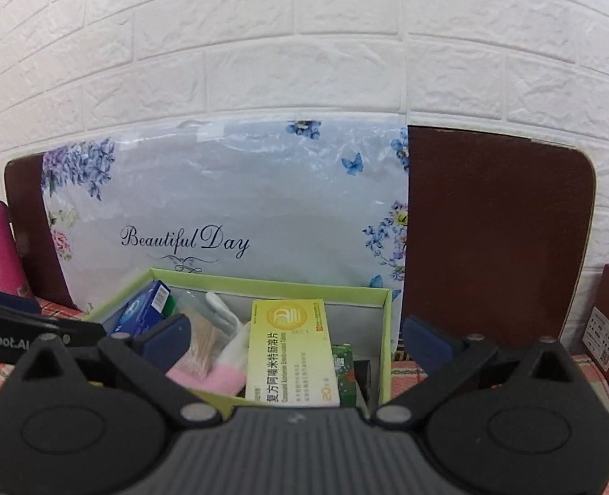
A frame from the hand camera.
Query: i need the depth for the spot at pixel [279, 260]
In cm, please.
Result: About 33.3 centimetres
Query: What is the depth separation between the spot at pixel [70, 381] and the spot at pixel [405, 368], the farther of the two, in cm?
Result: About 27.1 centimetres
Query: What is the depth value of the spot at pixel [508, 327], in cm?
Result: About 30.8 centimetres
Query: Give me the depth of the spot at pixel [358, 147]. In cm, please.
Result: About 28.0 centimetres
